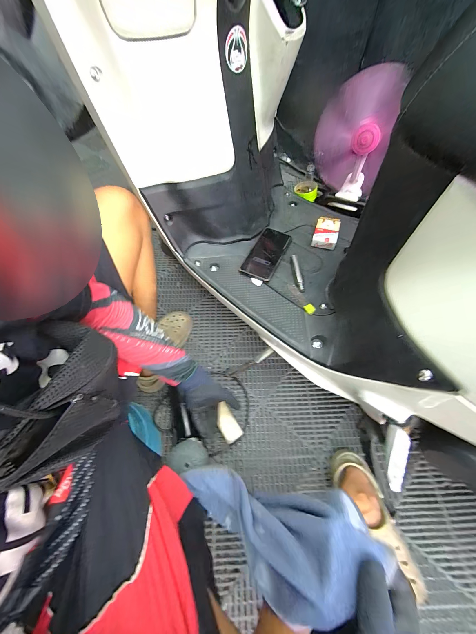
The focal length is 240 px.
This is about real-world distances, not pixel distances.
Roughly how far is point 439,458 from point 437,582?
0.45 m

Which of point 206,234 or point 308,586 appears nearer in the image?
point 308,586

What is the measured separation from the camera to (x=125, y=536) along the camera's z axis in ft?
1.01

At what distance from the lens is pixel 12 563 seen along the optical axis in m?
0.20

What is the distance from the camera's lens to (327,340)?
457 millimetres

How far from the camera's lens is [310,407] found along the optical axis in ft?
2.42

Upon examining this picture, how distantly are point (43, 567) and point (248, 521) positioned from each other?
0.858 ft

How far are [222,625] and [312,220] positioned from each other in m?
0.82

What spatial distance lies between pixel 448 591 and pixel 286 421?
491 mm

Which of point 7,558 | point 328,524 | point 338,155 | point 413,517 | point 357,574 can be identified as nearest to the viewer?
point 7,558

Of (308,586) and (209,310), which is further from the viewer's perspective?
(209,310)

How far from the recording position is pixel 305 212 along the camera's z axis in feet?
2.39

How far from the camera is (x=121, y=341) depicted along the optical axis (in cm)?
42.5

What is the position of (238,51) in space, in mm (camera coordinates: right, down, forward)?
(1, -463, 412)

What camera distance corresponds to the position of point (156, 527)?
329 mm

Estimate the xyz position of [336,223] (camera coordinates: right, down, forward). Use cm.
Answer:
(27.0, -25.4, 64.4)

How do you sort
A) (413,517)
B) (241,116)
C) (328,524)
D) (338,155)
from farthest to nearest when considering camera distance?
(338,155) > (413,517) > (241,116) > (328,524)

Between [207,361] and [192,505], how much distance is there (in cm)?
42.0

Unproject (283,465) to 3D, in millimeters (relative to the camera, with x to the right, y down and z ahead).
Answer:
(129, 415, 662)

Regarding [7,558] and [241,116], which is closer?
[7,558]

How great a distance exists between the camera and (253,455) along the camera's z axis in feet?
2.21

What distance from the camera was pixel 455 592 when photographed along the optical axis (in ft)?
1.78

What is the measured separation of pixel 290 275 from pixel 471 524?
0.78 m
